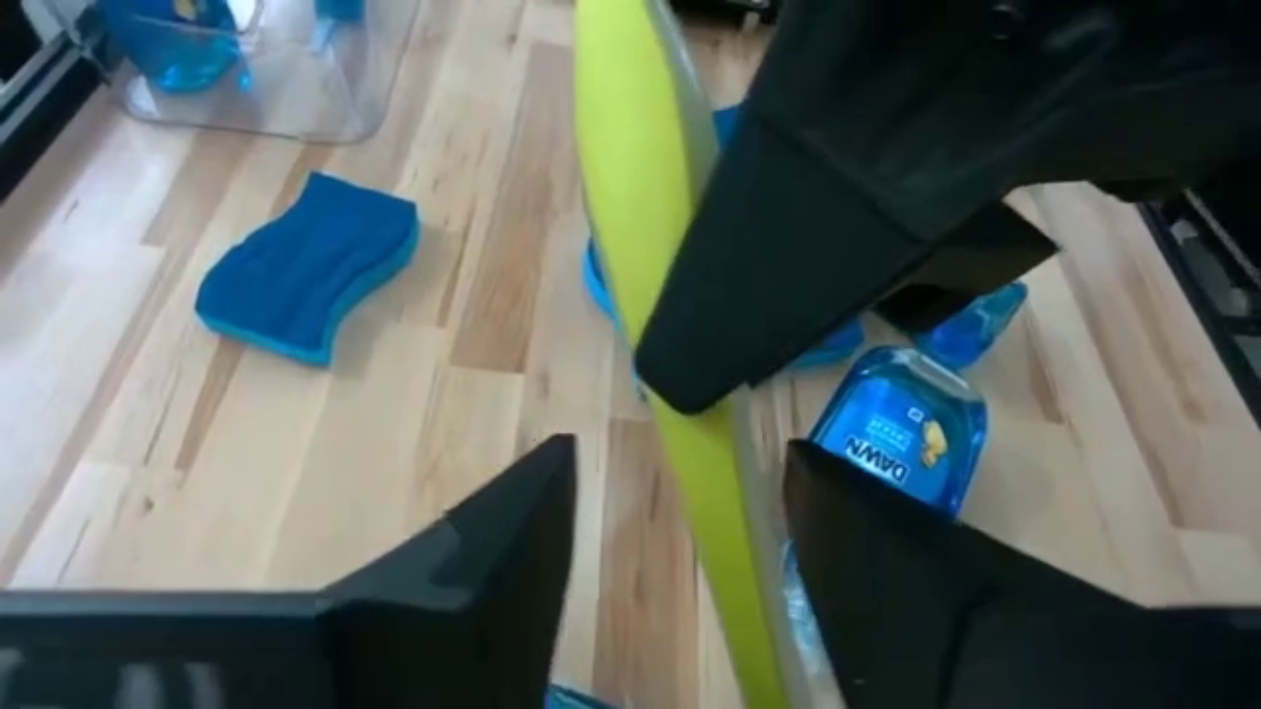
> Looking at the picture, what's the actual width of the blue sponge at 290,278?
about 6.5 cm
